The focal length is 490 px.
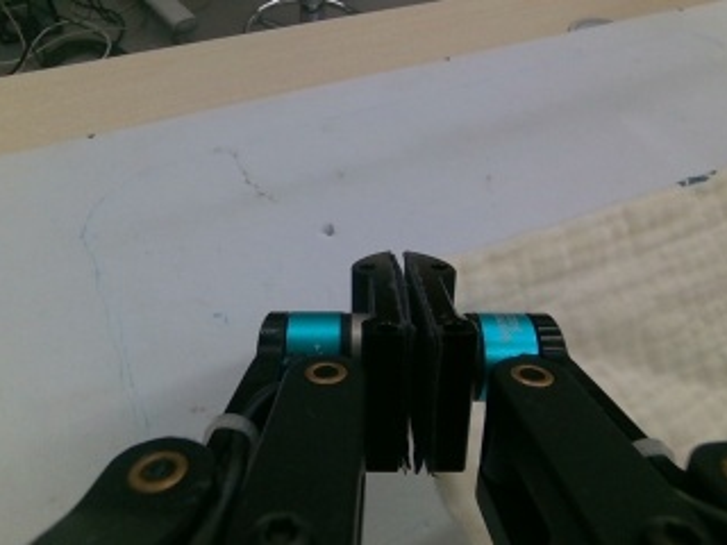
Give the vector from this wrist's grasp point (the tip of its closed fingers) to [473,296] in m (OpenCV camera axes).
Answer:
(0.038, 0.002, 0.086)

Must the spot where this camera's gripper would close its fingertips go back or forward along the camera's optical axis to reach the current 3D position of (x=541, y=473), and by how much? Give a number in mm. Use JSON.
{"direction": "back", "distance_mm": 60}

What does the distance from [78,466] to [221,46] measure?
0.242 m

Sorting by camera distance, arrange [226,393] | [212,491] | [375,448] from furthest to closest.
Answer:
[226,393] → [375,448] → [212,491]

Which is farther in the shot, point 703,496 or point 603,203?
point 603,203

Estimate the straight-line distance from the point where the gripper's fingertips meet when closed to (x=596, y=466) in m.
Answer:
0.066

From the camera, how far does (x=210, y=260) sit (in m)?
0.195

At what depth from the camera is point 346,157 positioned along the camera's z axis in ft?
0.775

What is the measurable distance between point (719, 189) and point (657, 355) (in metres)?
0.117

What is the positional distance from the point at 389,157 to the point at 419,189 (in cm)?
2.4

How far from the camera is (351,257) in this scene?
0.668ft

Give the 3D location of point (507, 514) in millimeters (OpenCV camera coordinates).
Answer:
(19, 32, 65)

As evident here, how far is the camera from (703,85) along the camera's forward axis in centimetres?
30.9

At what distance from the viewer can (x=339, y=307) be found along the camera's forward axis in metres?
0.189

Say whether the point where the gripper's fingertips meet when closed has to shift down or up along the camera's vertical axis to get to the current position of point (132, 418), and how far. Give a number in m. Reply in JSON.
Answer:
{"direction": "down", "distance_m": 0.040}

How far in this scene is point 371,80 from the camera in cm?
27.4

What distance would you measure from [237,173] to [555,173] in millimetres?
155

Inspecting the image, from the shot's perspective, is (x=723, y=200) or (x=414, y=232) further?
(x=723, y=200)

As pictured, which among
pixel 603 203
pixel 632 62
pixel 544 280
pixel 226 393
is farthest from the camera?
pixel 632 62

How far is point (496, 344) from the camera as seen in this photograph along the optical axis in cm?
8.0

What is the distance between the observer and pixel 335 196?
22.1cm

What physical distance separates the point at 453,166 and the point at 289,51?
12.9 centimetres

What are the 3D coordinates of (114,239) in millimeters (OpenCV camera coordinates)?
(-100, -13, 195)

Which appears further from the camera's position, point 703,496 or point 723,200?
point 723,200

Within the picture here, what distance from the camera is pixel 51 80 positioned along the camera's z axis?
258 millimetres

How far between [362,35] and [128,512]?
311 mm

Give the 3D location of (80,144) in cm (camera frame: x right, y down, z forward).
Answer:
(-13.0, -5.9, 22.2)
